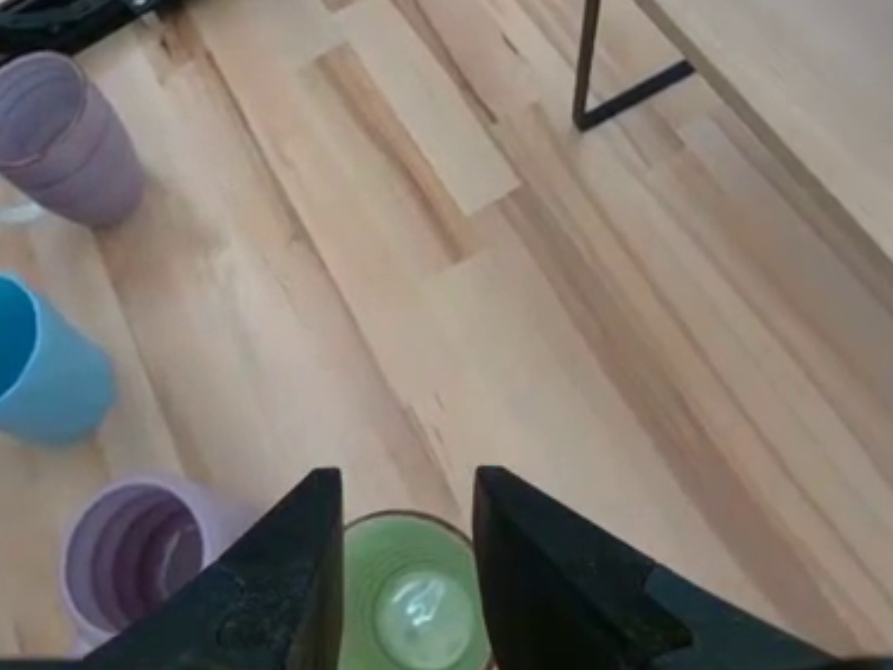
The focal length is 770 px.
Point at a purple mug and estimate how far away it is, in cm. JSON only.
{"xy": [51, 143], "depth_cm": 46.5}
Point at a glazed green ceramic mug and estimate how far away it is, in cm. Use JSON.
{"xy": [414, 652], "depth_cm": 41.2}
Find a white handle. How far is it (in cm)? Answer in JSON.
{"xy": [24, 212], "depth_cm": 53.6}
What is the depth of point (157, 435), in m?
0.498
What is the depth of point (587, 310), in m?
0.457
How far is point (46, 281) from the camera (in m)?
0.561
